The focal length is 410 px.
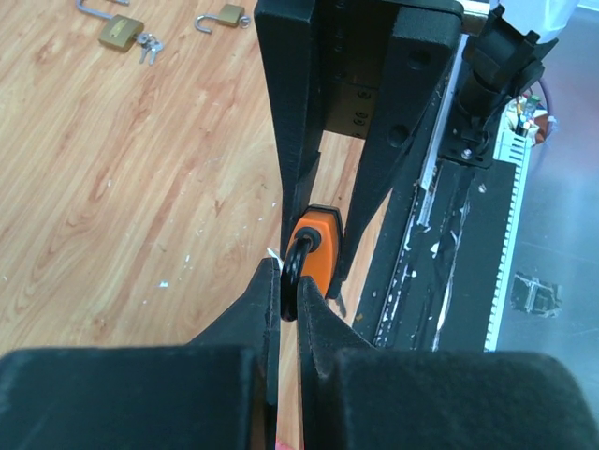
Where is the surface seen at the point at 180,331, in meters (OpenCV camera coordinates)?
(-0.136, 0.121, 0.457)

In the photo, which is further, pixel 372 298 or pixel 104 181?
pixel 104 181

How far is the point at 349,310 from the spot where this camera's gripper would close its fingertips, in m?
0.338

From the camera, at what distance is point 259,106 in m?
0.573

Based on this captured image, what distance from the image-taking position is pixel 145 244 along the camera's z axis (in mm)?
495

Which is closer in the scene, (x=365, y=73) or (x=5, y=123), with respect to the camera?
(x=365, y=73)

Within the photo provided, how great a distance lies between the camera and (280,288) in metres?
0.128

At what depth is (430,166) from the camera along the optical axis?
542mm

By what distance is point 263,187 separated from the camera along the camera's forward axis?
52.6 centimetres

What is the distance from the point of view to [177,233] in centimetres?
50.1

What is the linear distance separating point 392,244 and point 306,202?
0.323 metres

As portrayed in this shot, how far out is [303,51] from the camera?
0.146 m

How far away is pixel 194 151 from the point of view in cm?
54.4

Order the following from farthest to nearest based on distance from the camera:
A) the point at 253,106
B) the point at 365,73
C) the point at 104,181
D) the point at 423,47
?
1. the point at 253,106
2. the point at 104,181
3. the point at 365,73
4. the point at 423,47

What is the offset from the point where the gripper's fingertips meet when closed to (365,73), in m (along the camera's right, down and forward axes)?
(0.030, -0.084, 0.023)

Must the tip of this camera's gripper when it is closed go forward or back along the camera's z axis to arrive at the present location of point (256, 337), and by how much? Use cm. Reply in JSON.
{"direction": "back", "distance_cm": 6.3}

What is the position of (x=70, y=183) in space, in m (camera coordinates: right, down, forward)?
(-0.300, -0.055, 0.524)

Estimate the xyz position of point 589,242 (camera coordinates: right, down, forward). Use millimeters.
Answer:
(362, 22, 503)

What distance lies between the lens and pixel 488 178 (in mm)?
533

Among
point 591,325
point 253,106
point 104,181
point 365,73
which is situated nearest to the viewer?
point 365,73

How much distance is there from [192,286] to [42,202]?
0.758 feet

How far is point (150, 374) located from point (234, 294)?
1.481 ft

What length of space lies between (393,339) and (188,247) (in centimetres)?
26.6

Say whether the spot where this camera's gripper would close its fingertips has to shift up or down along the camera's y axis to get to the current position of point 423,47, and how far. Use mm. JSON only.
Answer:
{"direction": "up", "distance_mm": 78}

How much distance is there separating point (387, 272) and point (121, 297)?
0.318 metres

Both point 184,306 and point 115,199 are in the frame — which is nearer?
point 184,306

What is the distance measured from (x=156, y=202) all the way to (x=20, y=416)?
513 millimetres
